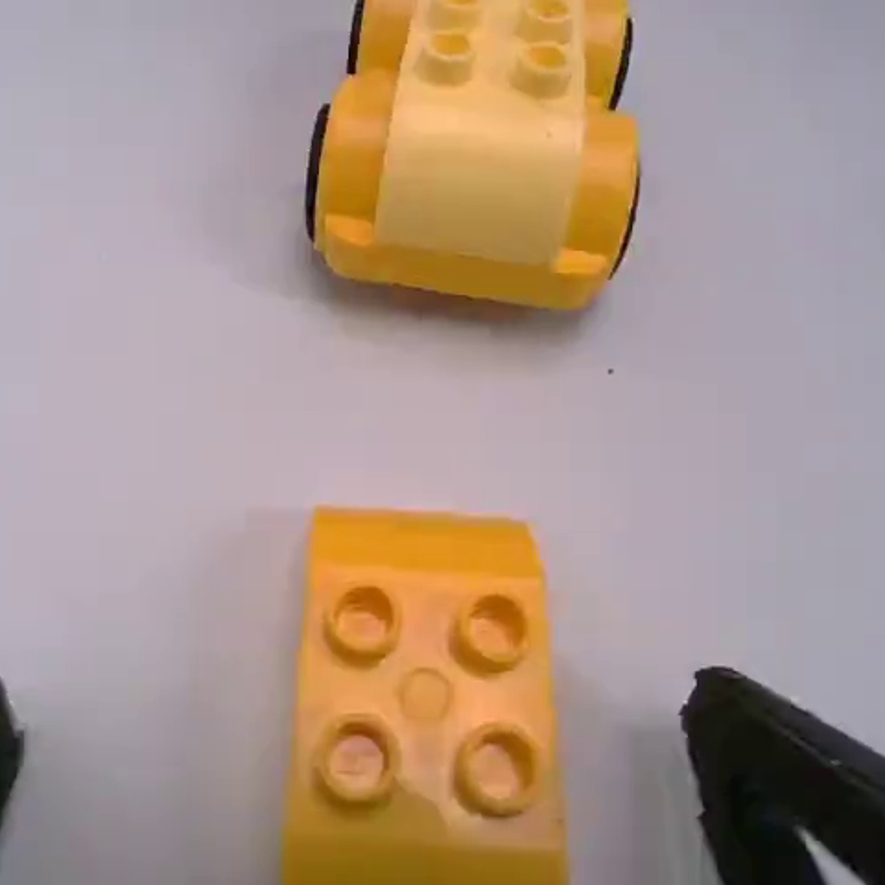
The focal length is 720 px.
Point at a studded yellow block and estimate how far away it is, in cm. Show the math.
Position in the image: (426, 782)
Opposite edges: (297, 696), (550, 696)
Size in pixels = 550 - 297 = 253 px
Real size ≈ 3.0 cm
Distance from the camera = focal length · real size / size in pixels = 720 · 3.0 / 253 = 8.5 cm
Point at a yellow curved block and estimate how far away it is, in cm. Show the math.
Position in the image: (474, 165)
Opposite edges: (316, 153), (637, 153)
Size in pixels = 637 - 316 = 321 px
Real size ≈ 5.5 cm
Distance from the camera = focal length · real size / size in pixels = 720 · 5.5 / 321 = 12.3 cm
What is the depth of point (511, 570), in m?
0.09
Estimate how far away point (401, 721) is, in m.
0.08
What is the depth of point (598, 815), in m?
0.10
